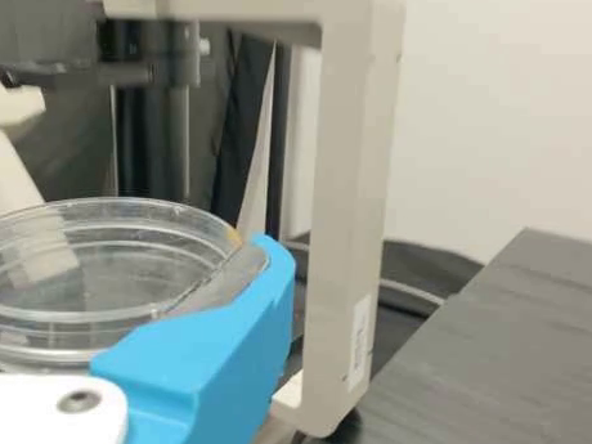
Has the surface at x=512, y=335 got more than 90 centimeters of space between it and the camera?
no
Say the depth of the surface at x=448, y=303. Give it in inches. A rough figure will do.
19 inches
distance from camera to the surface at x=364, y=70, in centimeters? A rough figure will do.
24 centimeters
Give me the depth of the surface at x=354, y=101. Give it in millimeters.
248 millimeters
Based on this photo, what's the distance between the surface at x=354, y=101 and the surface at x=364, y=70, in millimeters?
14 millimeters
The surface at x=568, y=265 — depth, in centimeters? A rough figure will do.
58 centimeters
